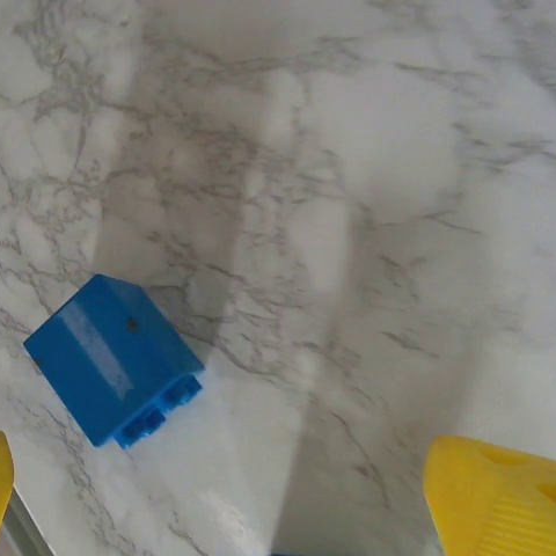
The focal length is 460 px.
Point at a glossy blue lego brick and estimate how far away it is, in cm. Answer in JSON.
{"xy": [108, 352], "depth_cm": 12.7}
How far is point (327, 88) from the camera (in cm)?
15.5
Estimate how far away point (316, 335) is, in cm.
14.6
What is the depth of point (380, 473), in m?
0.137
